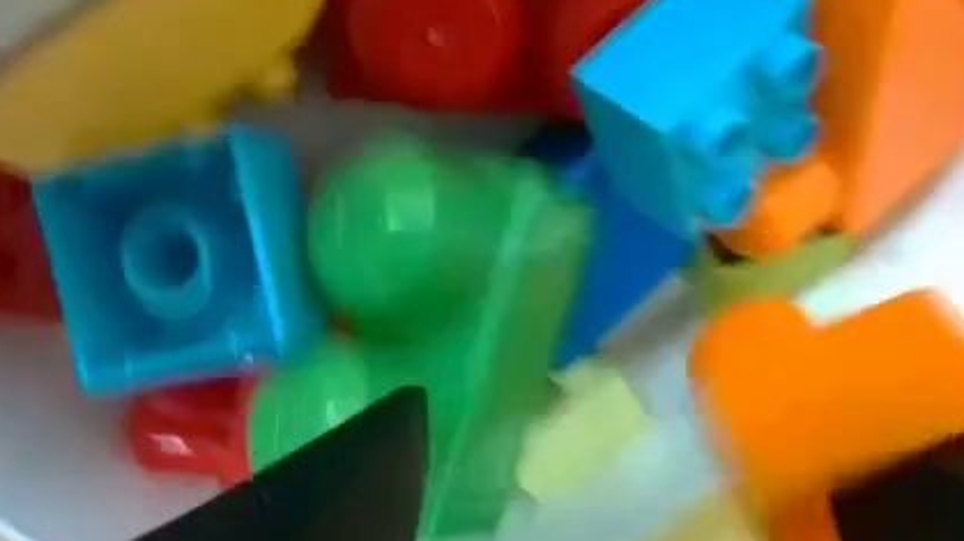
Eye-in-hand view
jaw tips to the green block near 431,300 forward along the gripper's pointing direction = 0.7 cm
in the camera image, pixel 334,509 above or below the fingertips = below
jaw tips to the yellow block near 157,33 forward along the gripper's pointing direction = 1.7 cm
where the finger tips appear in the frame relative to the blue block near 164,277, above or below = below
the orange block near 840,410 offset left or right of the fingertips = right by 2.3 cm
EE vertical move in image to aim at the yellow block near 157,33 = up
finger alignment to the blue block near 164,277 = left by 6.6 cm, up by 2.0 cm
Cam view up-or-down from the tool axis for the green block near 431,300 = up
